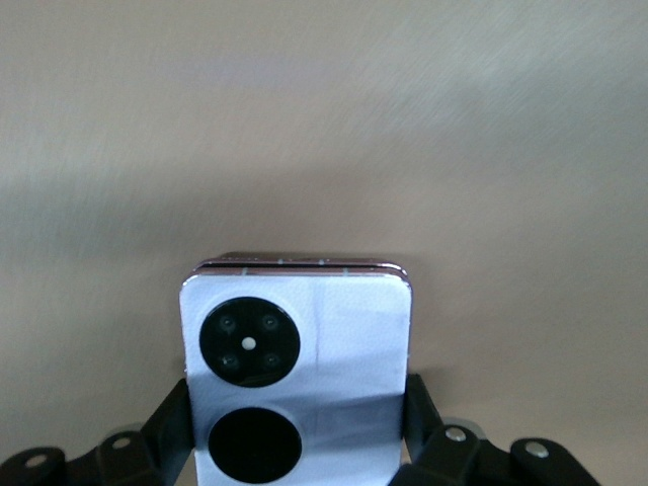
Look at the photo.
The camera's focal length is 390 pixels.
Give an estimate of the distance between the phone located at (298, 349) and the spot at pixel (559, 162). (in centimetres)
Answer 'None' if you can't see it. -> ~10.9 centimetres
